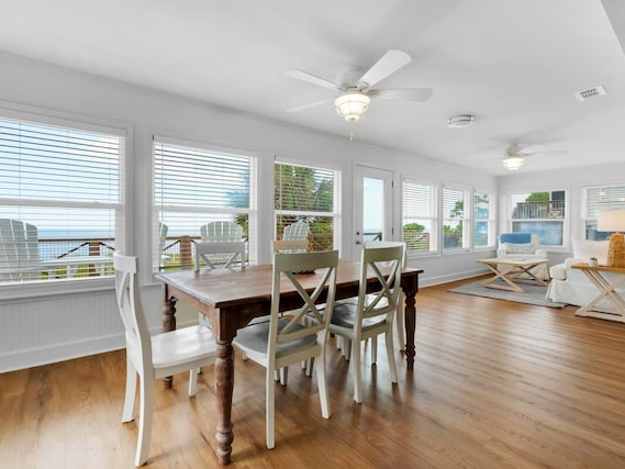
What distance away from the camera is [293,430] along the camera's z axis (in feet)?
5.84

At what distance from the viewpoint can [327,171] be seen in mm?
4639

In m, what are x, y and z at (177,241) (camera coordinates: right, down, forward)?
(-1.41, 0.07, 3.33)

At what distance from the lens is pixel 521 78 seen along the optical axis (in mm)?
2857

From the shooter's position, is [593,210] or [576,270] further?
[593,210]

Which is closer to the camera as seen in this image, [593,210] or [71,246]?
[71,246]

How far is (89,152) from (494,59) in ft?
11.2

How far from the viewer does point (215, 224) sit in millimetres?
3536

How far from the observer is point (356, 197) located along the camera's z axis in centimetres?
494

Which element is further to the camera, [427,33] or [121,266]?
[427,33]

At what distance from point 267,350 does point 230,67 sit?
2.25 meters

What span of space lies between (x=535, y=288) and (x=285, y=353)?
18.6 feet

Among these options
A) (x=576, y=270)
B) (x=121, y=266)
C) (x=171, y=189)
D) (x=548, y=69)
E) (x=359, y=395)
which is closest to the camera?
(x=121, y=266)

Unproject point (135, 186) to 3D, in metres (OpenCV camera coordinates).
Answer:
(-1.67, -0.46, 3.02)

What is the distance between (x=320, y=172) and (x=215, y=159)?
1532 mm

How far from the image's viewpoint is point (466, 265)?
7051 millimetres

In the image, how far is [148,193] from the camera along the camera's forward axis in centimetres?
309

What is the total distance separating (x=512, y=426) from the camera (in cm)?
184

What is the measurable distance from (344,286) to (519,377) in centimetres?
155

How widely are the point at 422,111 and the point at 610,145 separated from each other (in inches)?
146

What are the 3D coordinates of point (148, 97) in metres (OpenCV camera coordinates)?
(-1.57, -1.32, 3.07)

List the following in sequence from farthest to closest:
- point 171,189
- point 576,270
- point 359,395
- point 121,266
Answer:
point 576,270
point 171,189
point 359,395
point 121,266

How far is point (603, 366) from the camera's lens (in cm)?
264
